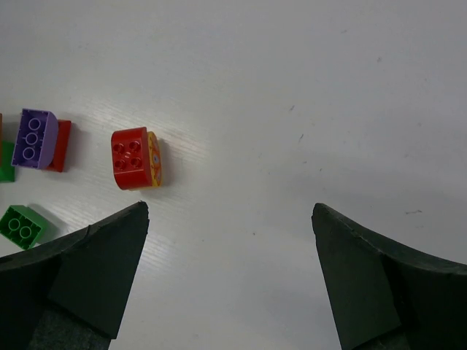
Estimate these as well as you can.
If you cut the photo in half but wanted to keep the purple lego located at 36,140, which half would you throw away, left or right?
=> Right
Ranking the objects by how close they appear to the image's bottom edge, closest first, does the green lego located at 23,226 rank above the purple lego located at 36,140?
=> Yes
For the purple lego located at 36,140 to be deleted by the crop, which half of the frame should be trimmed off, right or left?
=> Left
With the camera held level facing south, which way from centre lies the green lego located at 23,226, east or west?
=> East
